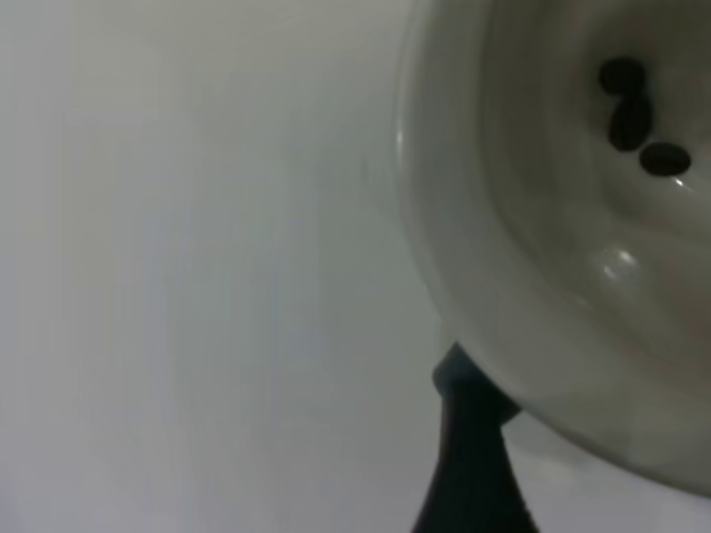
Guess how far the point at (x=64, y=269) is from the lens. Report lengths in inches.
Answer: Roughly 10.6 inches.
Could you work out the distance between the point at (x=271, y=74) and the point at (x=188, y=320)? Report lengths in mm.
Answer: Roughly 96 millimeters.
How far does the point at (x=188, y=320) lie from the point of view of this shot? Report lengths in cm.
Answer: It's about 25.0 centimeters away.
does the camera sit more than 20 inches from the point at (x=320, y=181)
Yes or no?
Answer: no
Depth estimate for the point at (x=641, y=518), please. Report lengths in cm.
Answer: It's roughly 19.8 centimeters from the lens.
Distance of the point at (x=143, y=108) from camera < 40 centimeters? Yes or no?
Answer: yes
